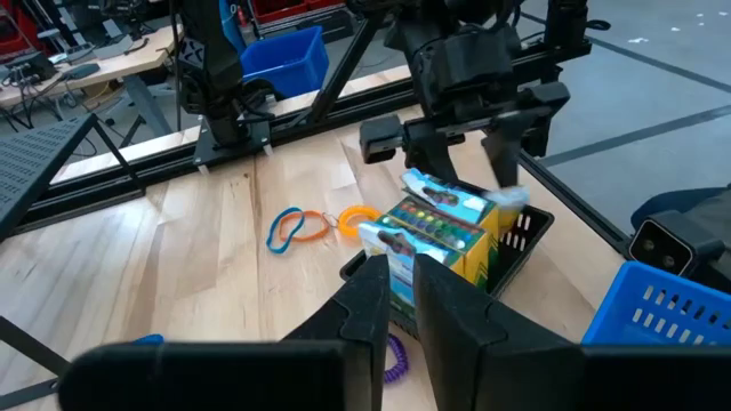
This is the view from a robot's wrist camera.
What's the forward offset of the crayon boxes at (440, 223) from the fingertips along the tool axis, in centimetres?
Estimated 14.3 cm.
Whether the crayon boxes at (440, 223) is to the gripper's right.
Yes
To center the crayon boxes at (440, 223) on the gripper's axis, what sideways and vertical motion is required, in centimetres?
You'd move 3.9 cm right and 4.2 cm down.
